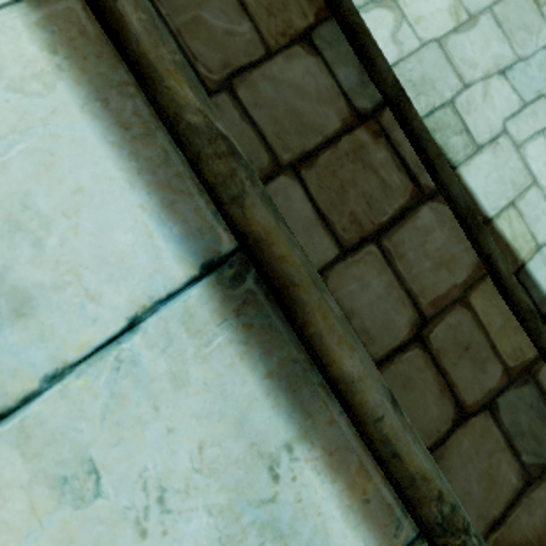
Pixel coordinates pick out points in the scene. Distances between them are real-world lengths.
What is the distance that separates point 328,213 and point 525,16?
6.87 ft

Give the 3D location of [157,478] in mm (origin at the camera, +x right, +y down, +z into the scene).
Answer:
(-158, 285, 927)

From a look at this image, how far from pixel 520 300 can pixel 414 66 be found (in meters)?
1.40

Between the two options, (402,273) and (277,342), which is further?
(402,273)

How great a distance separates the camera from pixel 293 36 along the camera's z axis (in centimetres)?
196

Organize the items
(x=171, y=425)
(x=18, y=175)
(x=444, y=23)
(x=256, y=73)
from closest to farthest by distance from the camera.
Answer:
1. (x=18, y=175)
2. (x=171, y=425)
3. (x=256, y=73)
4. (x=444, y=23)

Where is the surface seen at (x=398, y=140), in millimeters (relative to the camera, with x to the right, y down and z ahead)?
(492, -518, 2094)

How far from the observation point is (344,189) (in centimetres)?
204

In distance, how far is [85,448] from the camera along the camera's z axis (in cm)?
90

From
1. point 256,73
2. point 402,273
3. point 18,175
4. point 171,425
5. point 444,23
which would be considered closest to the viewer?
point 18,175

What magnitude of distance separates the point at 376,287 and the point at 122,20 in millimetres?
1458

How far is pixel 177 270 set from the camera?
915 mm

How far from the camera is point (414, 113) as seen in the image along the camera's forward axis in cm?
207

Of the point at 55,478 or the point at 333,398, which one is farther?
the point at 333,398

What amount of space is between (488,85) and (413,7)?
2.05 feet

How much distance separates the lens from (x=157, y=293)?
2.99ft

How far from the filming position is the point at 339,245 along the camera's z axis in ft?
6.72

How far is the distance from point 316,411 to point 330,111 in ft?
4.36

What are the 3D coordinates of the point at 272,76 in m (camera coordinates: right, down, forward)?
(0.00, -0.71, 1.96)

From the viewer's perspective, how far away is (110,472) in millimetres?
910

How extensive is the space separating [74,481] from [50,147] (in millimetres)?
472

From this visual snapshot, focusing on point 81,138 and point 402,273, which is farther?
point 402,273

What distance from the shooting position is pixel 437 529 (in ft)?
3.31
